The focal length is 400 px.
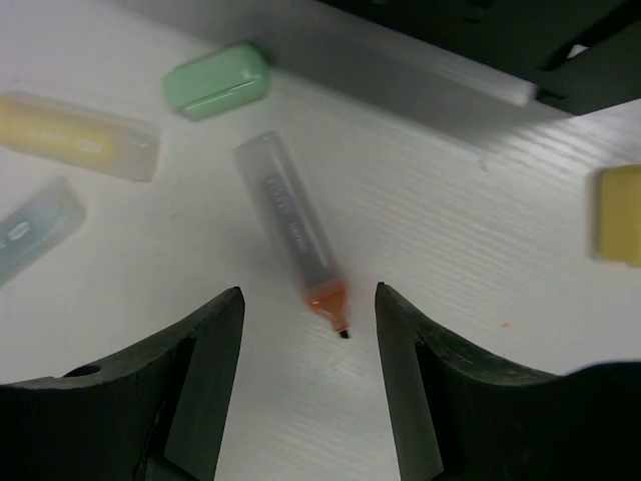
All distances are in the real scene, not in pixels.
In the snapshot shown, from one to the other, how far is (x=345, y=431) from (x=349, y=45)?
188mm

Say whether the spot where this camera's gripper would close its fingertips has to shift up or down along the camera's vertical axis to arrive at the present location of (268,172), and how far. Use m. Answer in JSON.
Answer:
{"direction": "up", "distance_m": 0.052}

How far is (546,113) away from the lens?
0.558 ft

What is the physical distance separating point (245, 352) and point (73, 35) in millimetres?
174

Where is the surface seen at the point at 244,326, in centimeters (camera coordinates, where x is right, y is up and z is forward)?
(-3.9, -4.2, 20.1)

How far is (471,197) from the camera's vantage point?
180 millimetres

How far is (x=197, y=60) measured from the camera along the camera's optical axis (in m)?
0.17

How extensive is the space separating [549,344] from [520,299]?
0.03m

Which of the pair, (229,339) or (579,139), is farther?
(579,139)

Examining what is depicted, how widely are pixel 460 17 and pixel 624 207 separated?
10.4cm

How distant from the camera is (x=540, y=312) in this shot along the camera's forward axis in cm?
18.6

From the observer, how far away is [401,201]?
18.3 cm

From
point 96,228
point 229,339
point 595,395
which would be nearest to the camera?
point 595,395

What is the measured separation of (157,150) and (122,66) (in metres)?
0.04

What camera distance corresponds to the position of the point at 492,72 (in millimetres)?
170

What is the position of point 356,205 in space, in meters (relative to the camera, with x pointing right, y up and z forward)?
(0.016, 0.017, 0.185)

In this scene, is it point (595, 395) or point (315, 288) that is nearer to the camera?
point (595, 395)

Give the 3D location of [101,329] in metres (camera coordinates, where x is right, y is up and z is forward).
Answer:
(-0.118, -0.046, 0.209)

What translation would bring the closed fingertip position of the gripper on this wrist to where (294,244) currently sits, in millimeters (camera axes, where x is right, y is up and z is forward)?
(-7, 19, 34)

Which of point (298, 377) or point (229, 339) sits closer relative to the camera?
point (229, 339)

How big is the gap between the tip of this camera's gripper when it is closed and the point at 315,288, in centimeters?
3.5

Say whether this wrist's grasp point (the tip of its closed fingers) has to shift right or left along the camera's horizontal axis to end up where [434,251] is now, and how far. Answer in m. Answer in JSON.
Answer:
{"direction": "right", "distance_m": 0.057}

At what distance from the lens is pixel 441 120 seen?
0.18m

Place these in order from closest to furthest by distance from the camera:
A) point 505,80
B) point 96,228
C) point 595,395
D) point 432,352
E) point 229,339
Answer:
point 595,395
point 432,352
point 229,339
point 505,80
point 96,228

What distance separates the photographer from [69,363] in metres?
0.21

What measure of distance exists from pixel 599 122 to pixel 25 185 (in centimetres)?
27.3

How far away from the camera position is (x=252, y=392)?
0.679ft
